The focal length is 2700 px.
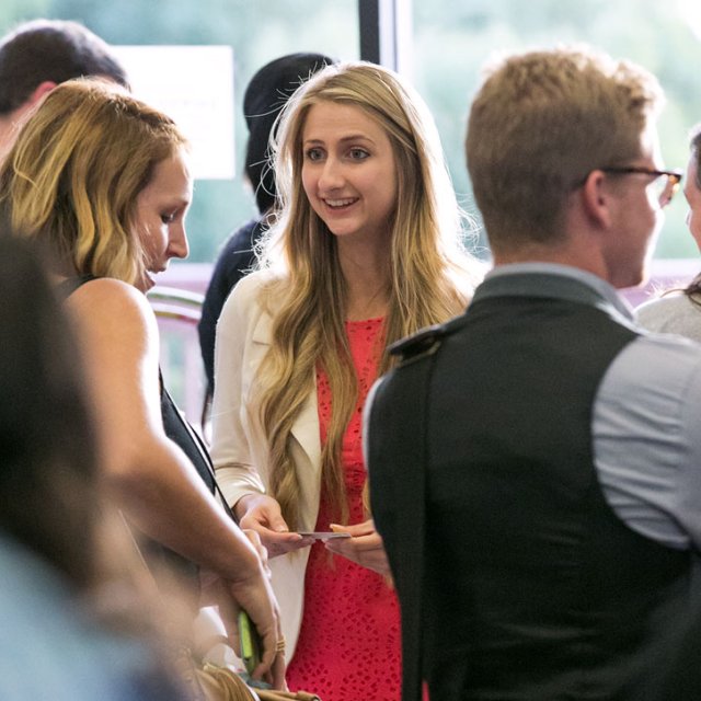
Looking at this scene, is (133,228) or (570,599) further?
(133,228)

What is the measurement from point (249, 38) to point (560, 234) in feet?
24.0

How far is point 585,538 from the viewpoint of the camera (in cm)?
272

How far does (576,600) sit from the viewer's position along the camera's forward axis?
2.74 meters

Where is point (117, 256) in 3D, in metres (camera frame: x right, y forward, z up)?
(-0.32, 3.73, 0.13)

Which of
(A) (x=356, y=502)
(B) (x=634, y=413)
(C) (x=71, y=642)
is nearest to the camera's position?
(C) (x=71, y=642)

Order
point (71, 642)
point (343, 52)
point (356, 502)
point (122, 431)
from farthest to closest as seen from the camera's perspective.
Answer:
point (343, 52)
point (356, 502)
point (122, 431)
point (71, 642)

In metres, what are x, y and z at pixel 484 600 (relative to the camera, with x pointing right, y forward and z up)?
(0.14, 2.89, -0.27)

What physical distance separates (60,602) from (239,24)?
342 inches

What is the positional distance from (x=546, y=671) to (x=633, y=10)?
738 centimetres

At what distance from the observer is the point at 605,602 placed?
2.73m

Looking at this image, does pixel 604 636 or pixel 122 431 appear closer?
pixel 604 636

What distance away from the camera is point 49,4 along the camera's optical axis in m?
10.1

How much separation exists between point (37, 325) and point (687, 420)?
42.8 inches

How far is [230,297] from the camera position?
18.0ft

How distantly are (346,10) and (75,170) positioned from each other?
20.4 ft

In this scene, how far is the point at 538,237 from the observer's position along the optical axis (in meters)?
2.99

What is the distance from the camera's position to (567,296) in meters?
2.85

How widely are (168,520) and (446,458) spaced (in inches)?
28.8

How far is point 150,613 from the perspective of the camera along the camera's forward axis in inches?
71.4

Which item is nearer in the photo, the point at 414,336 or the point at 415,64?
the point at 414,336

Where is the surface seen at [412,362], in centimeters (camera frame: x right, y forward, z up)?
(7, 302, -1)

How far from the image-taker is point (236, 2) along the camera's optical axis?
1031cm
